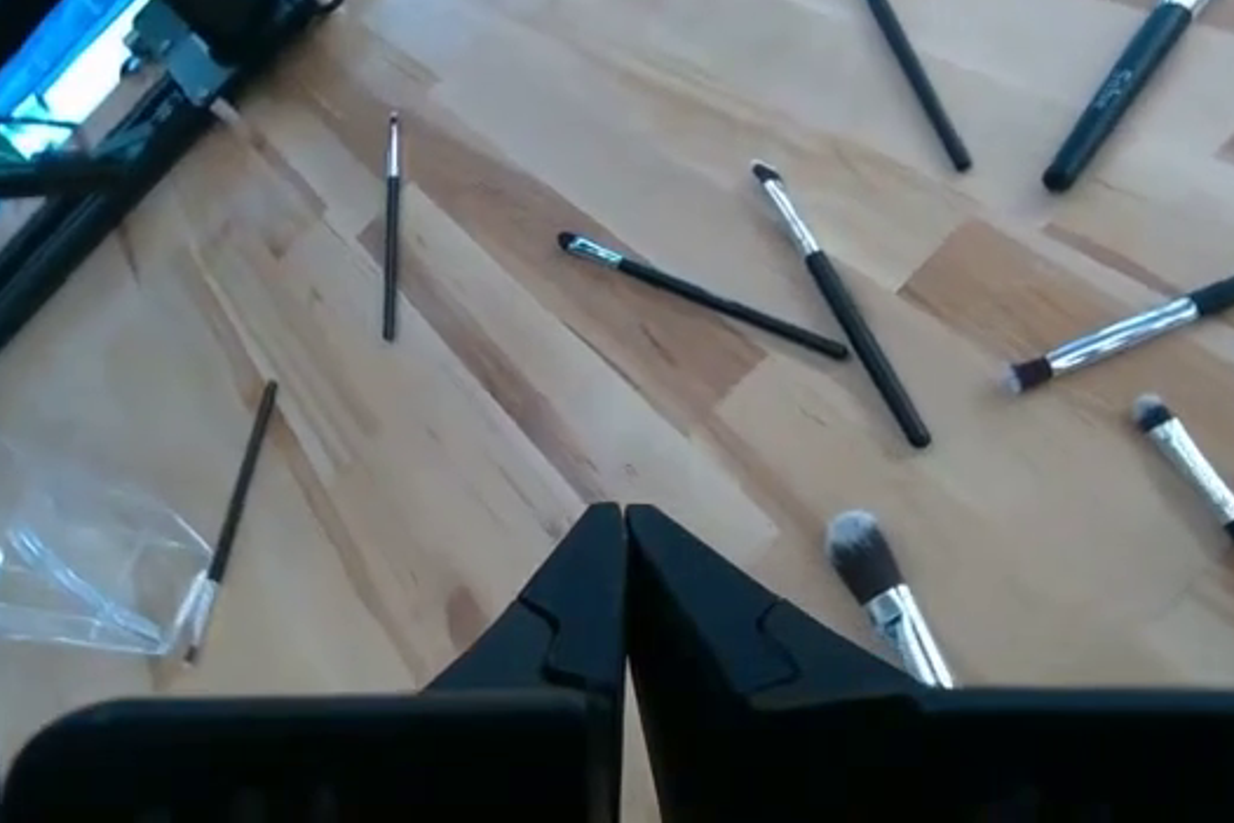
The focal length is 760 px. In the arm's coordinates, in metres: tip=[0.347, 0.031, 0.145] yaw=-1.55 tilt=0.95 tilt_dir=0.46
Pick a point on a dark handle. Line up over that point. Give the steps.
Dark handle: pixel (1164, 26)
Going straight down, the gripper lands at: (855, 660)
Gap right in the image ≈ 0.133 m
Gap up in the image ≈ 0.192 m
Image right, in the arm's axes = (cos(yaw), sin(yaw)) = (cos(-1.55), sin(-1.55)) = (0.021, -1.000)
Image up, in the arm's axes = (-sin(yaw), cos(yaw)) = (1.000, 0.021)
Move = gap right × image right + gap up × image up = 0.133 × (0.021, -1.000) + 0.192 × (1.000, 0.021) = (0.195, -0.129) m
Goal = tip + move = (0.347, 0.031) + (0.195, -0.129) = (0.542, -0.098) m
Distance to move = √(0.195² + (-0.129)²) = 0.234 m
Lined up to begin with (within 0.02 m)? 0.234 ≥ 0.02, so no
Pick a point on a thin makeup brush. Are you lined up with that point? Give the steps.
Thin makeup brush: pixel (1228, 294)
Going straight down, the gripper lands at: (855, 660)
Gap right in the image ≈ 0.119 m
Gap up in the image ≈ 0.094 m
Image right, in the arm's axes = (cos(yaw), sin(yaw)) = (cos(-1.55), sin(-1.55)) = (0.021, -1.000)
Image up, in the arm's axes = (-sin(yaw), cos(yaw)) = (1.000, 0.021)
Move = gap right × image right + gap up × image up = 0.119 × (0.021, -1.000) + 0.094 × (1.000, 0.021) = (0.096, -0.117) m
Goal = tip + move = (0.347, 0.031) + (0.096, -0.117) = (0.443, -0.086) m
Distance to move = √(0.096² + (-0.117)²) = 0.151 m
Lined up (within 0.02 m)? 0.151 ≥ 0.02, so no
